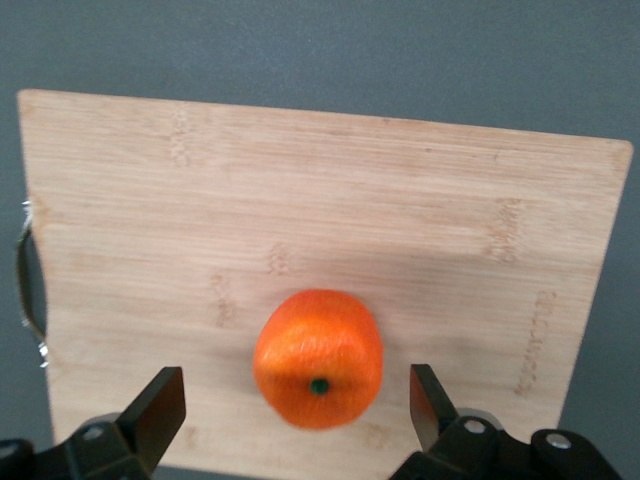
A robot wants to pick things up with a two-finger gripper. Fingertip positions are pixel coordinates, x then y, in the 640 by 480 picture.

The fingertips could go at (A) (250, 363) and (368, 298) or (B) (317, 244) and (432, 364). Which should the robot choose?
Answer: A

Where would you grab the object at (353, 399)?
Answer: [[240, 336], [399, 361]]

